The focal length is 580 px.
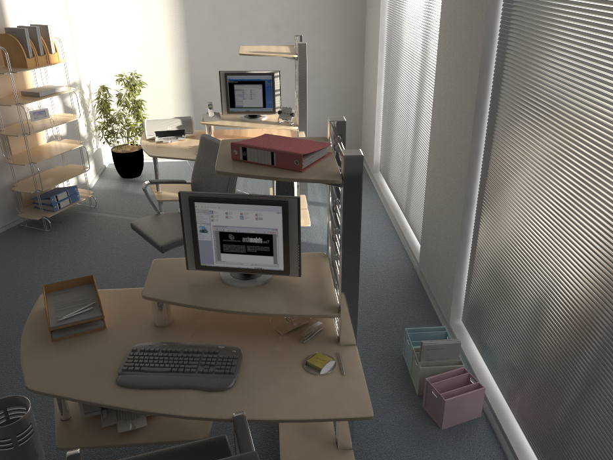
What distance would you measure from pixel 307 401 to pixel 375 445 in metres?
0.94

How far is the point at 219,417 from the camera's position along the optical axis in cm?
207

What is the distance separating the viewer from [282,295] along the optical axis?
250 cm

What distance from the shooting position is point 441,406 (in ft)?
9.69

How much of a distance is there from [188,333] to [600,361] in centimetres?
164

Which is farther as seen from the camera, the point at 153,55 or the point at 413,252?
the point at 153,55

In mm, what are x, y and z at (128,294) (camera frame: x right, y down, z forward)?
(-860, 311, 2820)

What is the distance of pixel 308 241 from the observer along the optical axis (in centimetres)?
494

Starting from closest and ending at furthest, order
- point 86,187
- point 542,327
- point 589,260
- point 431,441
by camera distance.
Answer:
point 589,260, point 542,327, point 431,441, point 86,187

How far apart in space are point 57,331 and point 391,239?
3054 mm

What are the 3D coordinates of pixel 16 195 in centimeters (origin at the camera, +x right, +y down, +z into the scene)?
(-262, -31, 526)

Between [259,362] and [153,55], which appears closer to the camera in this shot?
[259,362]

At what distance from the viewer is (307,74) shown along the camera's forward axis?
655 centimetres

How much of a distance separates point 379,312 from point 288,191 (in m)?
1.42

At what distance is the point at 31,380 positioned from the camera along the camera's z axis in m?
2.26

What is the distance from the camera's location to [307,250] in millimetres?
4790

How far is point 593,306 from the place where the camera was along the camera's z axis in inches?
85.8

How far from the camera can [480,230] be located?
3318mm

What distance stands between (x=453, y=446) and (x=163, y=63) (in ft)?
16.7

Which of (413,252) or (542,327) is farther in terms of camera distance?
(413,252)

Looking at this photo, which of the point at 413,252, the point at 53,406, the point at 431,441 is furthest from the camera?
the point at 413,252

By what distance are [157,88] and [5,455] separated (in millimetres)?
4683

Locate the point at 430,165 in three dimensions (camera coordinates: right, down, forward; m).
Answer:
(0.86, -0.45, 4.05)
